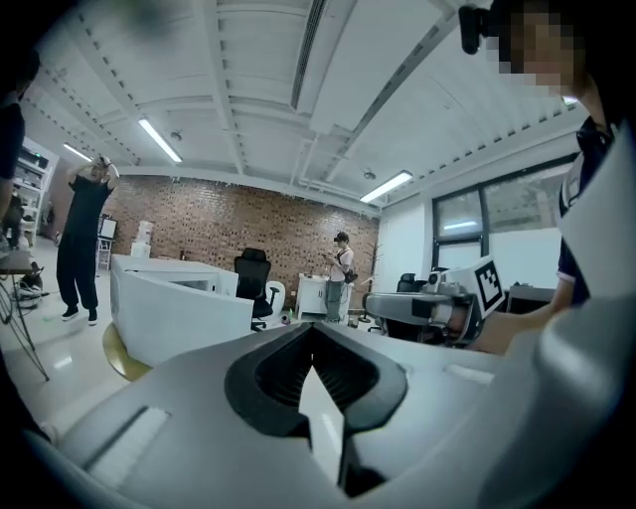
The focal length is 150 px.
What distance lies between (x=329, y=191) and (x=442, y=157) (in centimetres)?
226.9

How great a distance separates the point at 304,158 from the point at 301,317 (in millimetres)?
2904

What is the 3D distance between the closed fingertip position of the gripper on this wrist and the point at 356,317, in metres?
3.347

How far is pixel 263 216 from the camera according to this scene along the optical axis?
2.925m

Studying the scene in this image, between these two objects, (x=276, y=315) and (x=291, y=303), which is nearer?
(x=276, y=315)

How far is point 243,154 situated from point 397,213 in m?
3.407

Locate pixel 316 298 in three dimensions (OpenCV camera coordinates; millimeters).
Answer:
(13, 874, 2801)

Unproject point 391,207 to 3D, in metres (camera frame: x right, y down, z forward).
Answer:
(1.780, -1.090, 3.252)

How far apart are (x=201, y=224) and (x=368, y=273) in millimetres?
3866

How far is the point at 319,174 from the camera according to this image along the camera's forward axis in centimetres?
291.0

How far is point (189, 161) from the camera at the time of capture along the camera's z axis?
2.469 m

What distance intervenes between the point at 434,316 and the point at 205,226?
3.475m

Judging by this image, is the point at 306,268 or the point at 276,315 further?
the point at 306,268

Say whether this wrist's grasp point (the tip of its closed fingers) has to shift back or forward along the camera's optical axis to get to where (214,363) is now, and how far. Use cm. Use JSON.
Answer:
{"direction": "back", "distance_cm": 5.3}

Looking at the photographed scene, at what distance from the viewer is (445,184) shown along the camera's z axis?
206.1cm

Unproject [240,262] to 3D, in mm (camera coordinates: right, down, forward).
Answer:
(-998, 130, 1878)

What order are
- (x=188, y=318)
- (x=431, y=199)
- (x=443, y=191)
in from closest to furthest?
(x=188, y=318) → (x=443, y=191) → (x=431, y=199)

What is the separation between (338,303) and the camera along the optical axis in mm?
2646

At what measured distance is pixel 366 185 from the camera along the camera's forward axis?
298.4cm

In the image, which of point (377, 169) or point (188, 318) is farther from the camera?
point (377, 169)

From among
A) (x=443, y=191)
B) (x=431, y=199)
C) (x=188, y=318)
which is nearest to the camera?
(x=188, y=318)

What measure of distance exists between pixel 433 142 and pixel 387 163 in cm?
83.0

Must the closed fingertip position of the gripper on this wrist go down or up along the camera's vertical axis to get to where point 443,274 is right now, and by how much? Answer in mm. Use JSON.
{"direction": "up", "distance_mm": 22}

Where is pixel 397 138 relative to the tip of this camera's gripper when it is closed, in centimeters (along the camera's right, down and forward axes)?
(112.1, -164.9, 152.5)

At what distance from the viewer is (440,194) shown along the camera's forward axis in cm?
219.3

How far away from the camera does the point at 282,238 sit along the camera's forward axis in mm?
3022

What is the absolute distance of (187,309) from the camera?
25.5 cm
